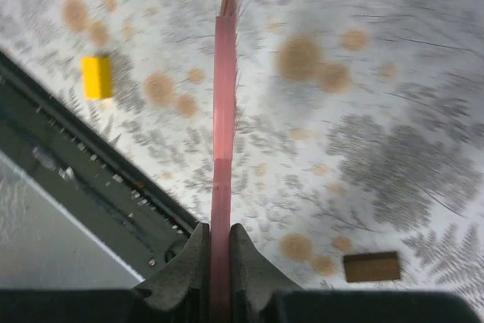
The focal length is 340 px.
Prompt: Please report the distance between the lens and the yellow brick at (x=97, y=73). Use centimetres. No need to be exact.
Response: 41 cm.

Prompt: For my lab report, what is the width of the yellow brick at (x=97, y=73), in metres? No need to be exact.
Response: 0.03 m.

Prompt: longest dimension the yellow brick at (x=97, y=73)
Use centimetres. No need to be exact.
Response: 5 cm.

